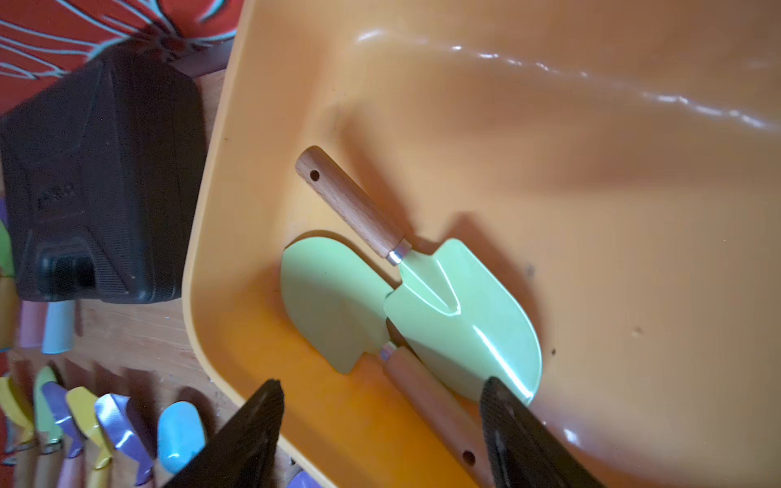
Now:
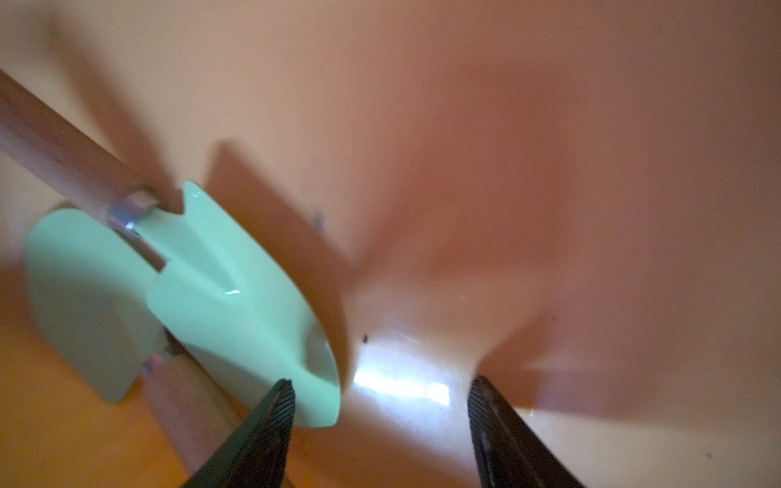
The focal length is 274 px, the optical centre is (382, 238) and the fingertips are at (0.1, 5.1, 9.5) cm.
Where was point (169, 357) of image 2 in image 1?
[399, 347]
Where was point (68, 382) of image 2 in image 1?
[310, 354]
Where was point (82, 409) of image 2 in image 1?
[321, 375]
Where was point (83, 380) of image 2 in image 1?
[321, 354]
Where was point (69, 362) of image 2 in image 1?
[309, 341]
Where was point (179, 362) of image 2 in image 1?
[404, 351]
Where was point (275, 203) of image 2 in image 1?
[498, 255]
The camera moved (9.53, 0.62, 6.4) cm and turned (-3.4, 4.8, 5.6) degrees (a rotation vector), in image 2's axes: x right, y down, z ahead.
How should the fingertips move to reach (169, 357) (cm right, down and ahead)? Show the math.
Match in image 1: (399, 347)
Lens distortion: small
With the camera's turn undone = (399, 347) rotated by (3.4, -4.8, -5.6) degrees = (385, 327)
Parallax in x = 385 − 169 = 216 px
Pixels from centre = 385 − 382 = 3 px
Depth = (focal length × move right − pixels from centre × move ahead) ÷ parallax = (274 × 9.53 − 3 × 6.4) ÷ 216 = (2611.22 − 19.2) ÷ 216 = 2592.02 ÷ 216 = 12.0 cm
Right of the camera ≈ -9.3 cm
Down from the camera ≈ 4.9 cm
From the fingertips = (right, down, depth) − fingertips = (-9.3, 4.9, 12.0) − (0.1, 5.1, 9.5) = (-9.4, -0.2, 2.5) cm
Is that point where the fingertips would close? no
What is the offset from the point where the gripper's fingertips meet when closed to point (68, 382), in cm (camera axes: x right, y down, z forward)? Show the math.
Match in image 1: (310, 354)
Lens distortion: small
With the camera's turn undone = (310, 354) rotated by (3.4, -4.8, -5.6) degrees = (298, 345)
Parallax in x = 298 − 68 = 230 px
Pixels from centre = 298 − 382 = -84 px
Depth = (focal length × move right − pixels from centre × move ahead) ÷ parallax = (274 × 9.53 − (-84) × 6.4) ÷ 230 = (2611.22 − (-537.6)) ÷ 230 = 3148.82 ÷ 230 = 13.7 cm
Right of the camera ≈ -15.7 cm
Down from the camera ≈ 6.8 cm
From the fingertips = (right, down, depth) − fingertips = (-15.7, 6.8, 13.7) − (0.1, 5.1, 9.5) = (-15.8, 1.7, 4.2) cm
Is that point where the fingertips would close? no
